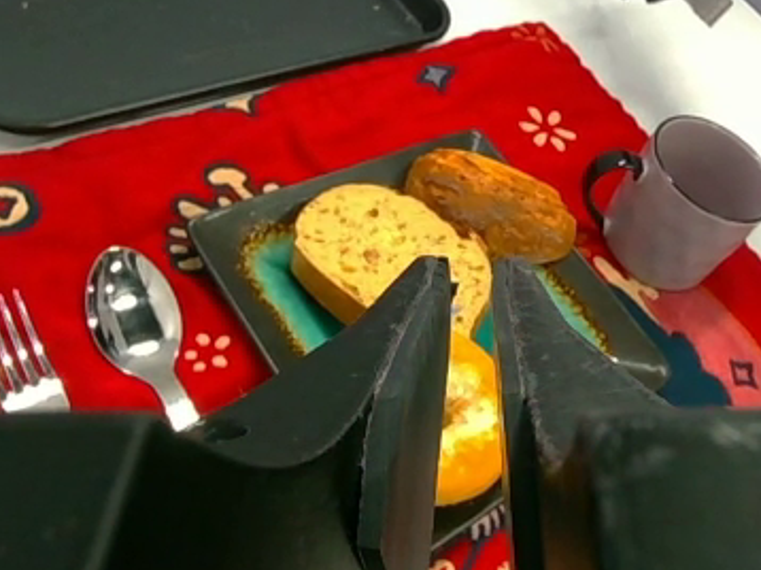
Q: Which edge of the photo, left or right, is the purple mug farther from?
A: left
Q: With col = int(2 * x / width), which index would the purple mug get, column 1 or column 0?
A: column 1
Q: If this image were displayed mirrored, would the part of the plate located at (245,241) show up on the right or left half?
A: right
